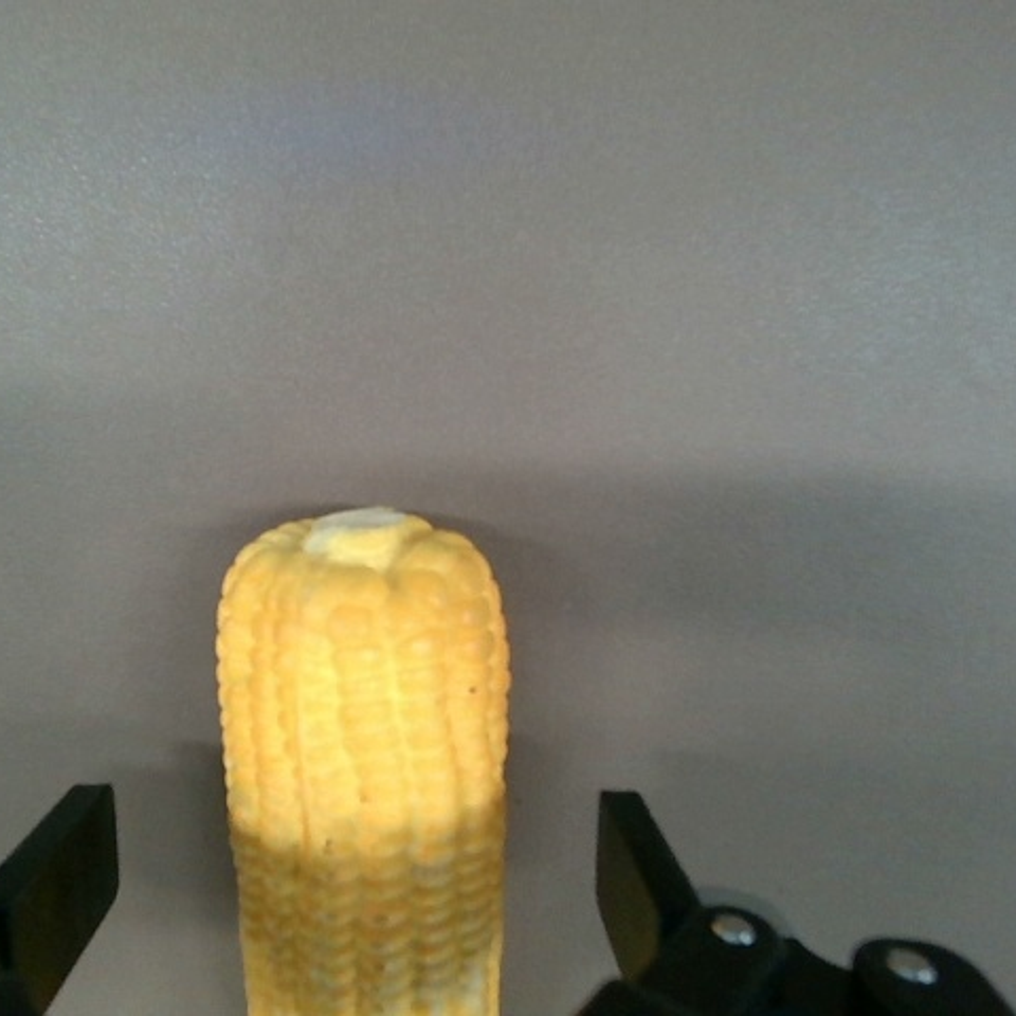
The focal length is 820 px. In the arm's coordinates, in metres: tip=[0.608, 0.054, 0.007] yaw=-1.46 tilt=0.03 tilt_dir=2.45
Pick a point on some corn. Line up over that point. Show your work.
Corn: pixel (365, 760)
Spot straight below the gripper: (364, 809)
Gap right in the picture ≈ 0.004 m
Gap up in the picture ≈ 0.026 m
Picture right, in the arm's axes = (cos(yaw), sin(yaw)) = (cos(-1.46), sin(-1.46)) = (0.111, -0.994)
Picture up, in the arm's axes = (-sin(yaw), cos(yaw)) = (0.994, 0.111)
Move = gap right × picture right + gap up × picture up = 0.004 × (0.111, -0.994) + 0.026 × (0.994, 0.111) = (0.026, -0.001) m
Target = tip + move = (0.608, 0.054) + (0.026, -0.001) = (0.634, 0.053) m
Distance to move = √(0.026² + (-0.001)²) = 0.026 m
Lined up before moving (within 0.02 m)? 0.026 ≥ 0.02, so no
